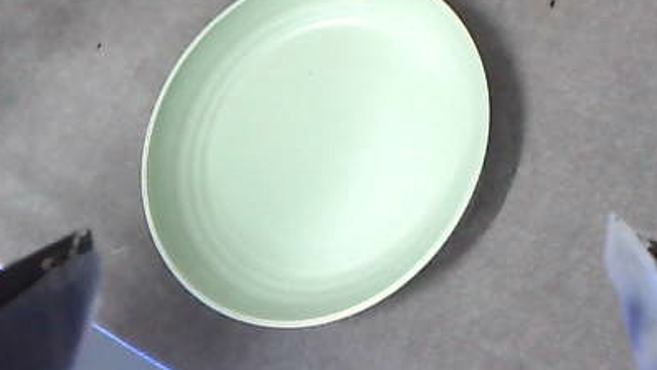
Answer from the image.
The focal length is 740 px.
### The plate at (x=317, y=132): how far in front of the fingers, along the direction the hand points in centimetres? Return JSON.
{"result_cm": 25.6}

### Is the pointing axis of your fingers within 4 centimeters of the plate? Return JSON.
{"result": false}

